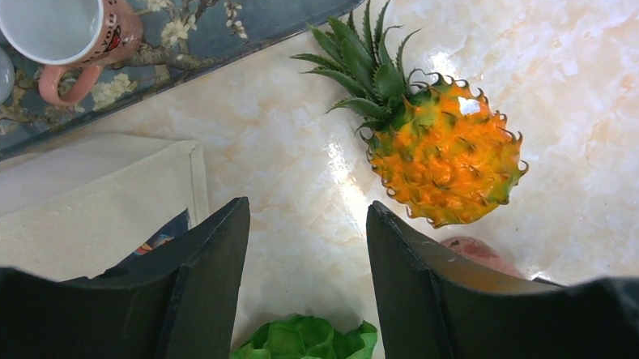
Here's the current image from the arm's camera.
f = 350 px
Relative to the floral tray at (216, 14), is steering to the left a move toward or away from it? Answer in JSON.
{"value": "toward"}
Starting from the centre of the picture, which direction leads away from the terracotta mug at (70, 26), right or left? Answer in JSON.
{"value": "right"}
